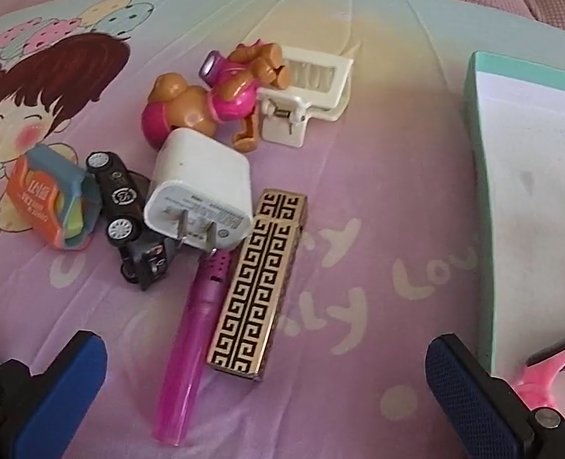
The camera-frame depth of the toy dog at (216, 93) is 17 cm.
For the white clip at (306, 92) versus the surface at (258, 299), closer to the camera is the surface at (258, 299).
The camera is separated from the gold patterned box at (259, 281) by 15 cm.
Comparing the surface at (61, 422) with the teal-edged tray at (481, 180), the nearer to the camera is the surface at (61, 422).
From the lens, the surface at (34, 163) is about 18 cm away.
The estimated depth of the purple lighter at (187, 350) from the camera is 13 cm.
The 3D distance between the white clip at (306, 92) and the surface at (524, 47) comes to 19 cm.
